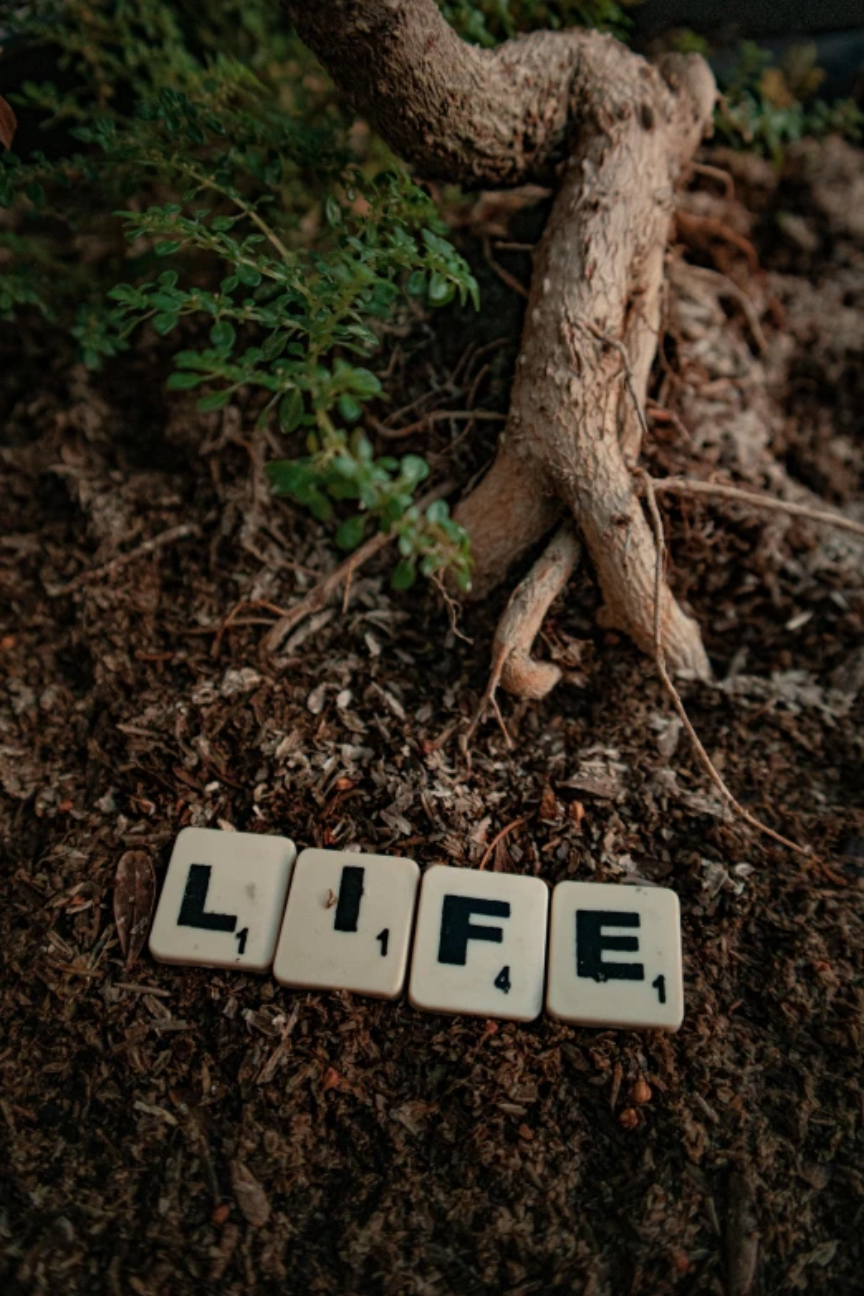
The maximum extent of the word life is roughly 7.1 cm.
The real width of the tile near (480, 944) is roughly 1.8 cm.
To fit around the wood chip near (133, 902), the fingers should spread 0.5 cm.
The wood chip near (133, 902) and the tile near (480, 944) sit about 4.9 cm from each other.
